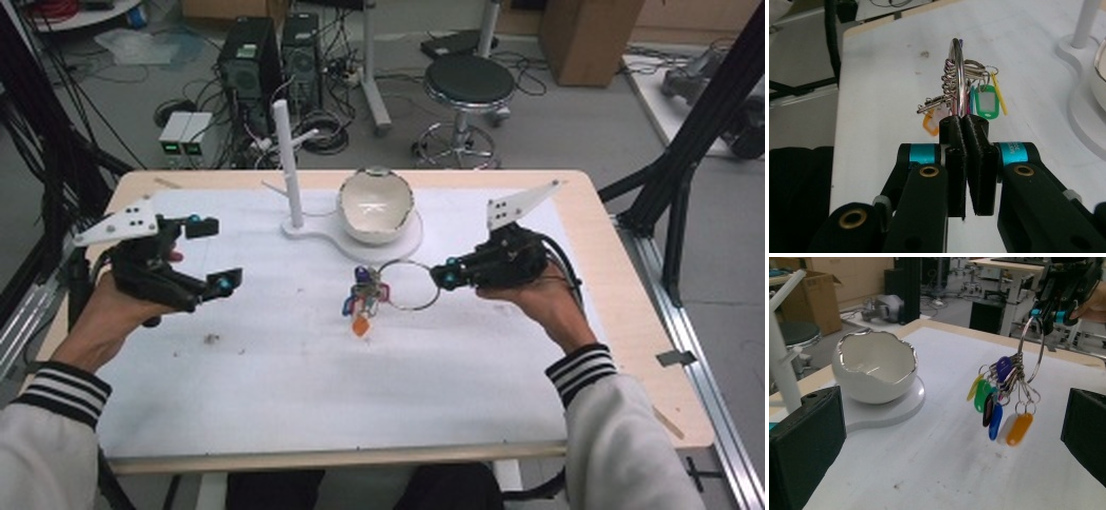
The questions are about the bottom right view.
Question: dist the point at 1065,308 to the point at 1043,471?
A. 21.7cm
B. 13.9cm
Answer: A

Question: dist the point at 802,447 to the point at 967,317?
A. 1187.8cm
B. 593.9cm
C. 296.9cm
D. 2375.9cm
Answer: C

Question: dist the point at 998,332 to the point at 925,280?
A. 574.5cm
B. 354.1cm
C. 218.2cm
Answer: C

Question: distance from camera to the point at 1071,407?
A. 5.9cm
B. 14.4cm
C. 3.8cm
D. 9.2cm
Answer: D

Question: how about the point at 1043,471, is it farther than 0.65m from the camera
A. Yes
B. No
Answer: B

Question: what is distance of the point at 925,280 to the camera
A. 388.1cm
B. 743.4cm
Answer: A

